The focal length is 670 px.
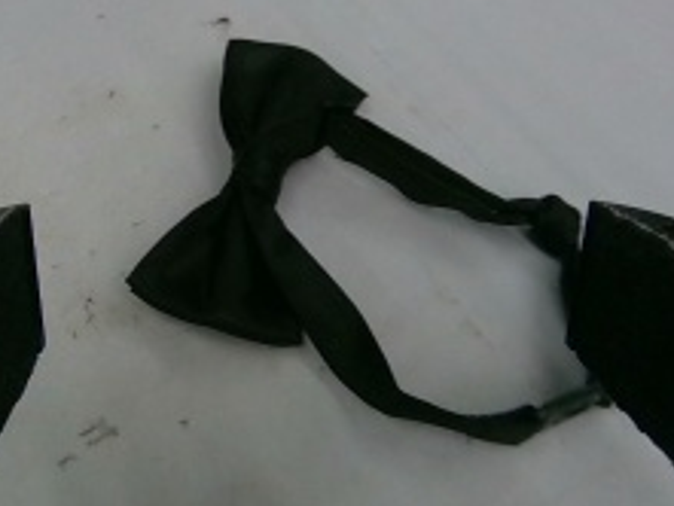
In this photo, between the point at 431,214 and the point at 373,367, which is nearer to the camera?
the point at 373,367

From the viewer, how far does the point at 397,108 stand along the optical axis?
0.726 feet

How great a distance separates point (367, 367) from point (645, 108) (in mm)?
139

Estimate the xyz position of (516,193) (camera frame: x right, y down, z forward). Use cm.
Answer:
(5.4, -1.9, 21.2)

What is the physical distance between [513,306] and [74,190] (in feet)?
0.429

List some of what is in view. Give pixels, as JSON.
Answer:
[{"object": "black bow tie", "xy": [260, 205]}]

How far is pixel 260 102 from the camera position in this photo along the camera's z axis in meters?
0.203

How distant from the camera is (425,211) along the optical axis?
204mm

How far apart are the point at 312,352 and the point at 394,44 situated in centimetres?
11.8

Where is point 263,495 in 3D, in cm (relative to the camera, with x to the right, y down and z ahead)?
(-1.8, 5.7, 16.0)

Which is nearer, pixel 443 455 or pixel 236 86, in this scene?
pixel 443 455

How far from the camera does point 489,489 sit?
6.67 inches

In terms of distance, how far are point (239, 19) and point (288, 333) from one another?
0.122 metres

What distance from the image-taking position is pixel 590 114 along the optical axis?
0.232 m

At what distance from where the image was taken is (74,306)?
0.570 feet

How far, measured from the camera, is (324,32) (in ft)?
0.767

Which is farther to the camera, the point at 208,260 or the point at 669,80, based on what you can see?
the point at 669,80

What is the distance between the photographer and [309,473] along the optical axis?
16.4 centimetres
